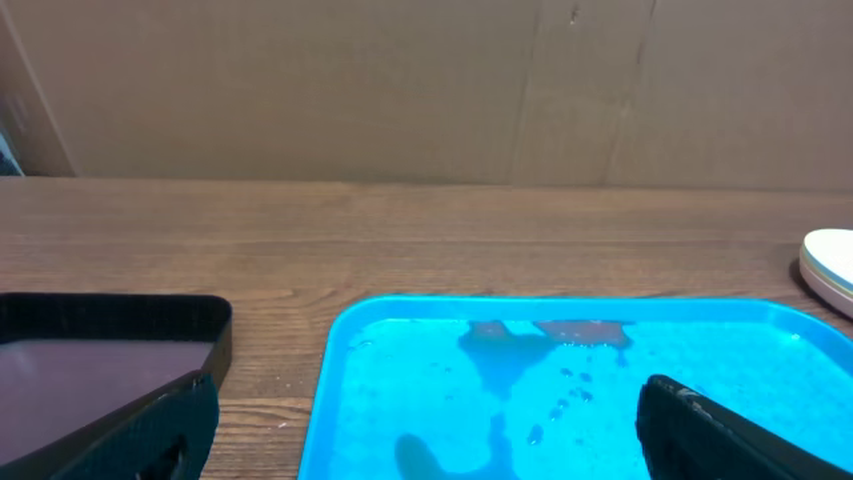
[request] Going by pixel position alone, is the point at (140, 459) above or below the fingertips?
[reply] Below.
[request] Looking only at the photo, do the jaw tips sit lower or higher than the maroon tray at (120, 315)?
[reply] Lower.
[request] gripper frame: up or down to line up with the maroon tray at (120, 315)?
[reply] Down.
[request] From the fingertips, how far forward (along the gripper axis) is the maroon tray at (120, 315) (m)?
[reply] About 0.187 metres.
